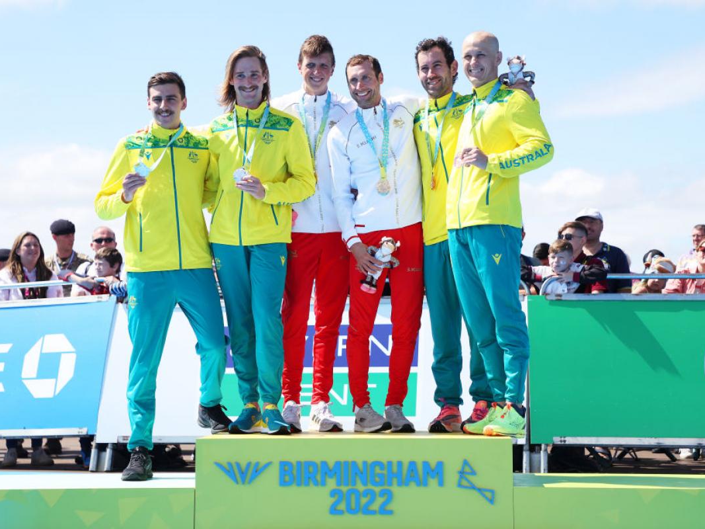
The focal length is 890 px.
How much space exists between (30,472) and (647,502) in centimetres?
408

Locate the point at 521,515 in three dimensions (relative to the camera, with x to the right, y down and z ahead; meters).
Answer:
(0.90, 1.33, 4.73)

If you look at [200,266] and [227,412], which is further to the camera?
[227,412]

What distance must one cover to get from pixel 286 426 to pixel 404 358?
2.79 ft

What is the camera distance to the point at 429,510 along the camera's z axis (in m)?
4.73

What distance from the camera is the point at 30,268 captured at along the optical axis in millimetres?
8719

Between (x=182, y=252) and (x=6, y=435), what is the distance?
3208 mm

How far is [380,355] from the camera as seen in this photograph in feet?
23.1

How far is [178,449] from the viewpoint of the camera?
8.12 m

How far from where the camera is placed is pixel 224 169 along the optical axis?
5.35m

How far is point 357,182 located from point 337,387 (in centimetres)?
223

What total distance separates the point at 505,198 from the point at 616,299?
217cm

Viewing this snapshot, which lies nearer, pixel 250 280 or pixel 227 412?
pixel 250 280

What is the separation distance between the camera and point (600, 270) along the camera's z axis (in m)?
7.05

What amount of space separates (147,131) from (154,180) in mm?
342

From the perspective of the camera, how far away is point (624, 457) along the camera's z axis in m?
8.96

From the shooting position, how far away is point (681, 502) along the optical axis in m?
4.80

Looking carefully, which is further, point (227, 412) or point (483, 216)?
point (227, 412)

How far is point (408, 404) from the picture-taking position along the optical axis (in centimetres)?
688

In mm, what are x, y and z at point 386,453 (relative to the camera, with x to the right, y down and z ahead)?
(181, 1016, 4776)

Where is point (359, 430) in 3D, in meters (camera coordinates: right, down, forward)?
(0.04, 0.99, 5.26)
